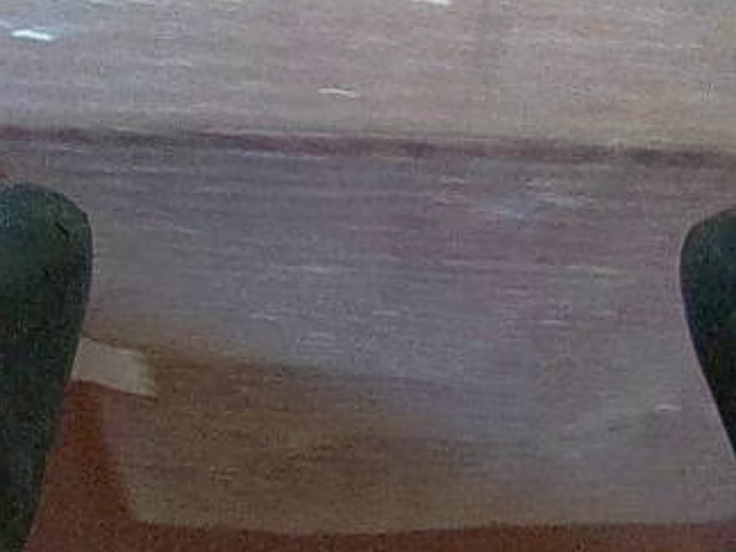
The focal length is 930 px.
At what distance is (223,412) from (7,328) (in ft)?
1.388

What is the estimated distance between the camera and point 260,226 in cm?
35.2

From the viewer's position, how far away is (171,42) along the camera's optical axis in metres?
0.272

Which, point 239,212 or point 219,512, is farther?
point 219,512

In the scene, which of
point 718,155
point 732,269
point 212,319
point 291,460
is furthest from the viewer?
point 291,460

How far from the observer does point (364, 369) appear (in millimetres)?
455

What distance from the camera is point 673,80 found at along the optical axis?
292 mm

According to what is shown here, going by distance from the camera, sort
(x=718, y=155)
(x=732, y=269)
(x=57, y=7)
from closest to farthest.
1. (x=732, y=269)
2. (x=57, y=7)
3. (x=718, y=155)

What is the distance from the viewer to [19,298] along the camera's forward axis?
80mm

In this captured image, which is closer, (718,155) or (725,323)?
(725,323)

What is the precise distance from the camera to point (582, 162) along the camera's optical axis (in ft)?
1.043

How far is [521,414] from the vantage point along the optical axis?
0.492m

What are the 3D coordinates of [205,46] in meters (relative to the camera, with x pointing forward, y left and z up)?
(0.273, 0.050, 0.070)

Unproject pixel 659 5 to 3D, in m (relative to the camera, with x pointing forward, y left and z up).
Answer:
(0.276, -0.088, 0.082)

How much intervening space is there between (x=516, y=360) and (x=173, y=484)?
0.232m

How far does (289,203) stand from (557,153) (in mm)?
98

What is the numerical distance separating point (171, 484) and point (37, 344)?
0.492 m

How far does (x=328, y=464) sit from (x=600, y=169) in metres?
0.284

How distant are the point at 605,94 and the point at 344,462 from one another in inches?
12.15

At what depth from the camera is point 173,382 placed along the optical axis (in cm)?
46.9

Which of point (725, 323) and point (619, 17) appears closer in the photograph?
point (725, 323)

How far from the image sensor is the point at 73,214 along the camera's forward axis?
96mm

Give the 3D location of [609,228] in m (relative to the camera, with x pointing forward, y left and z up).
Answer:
(0.353, -0.091, 0.019)
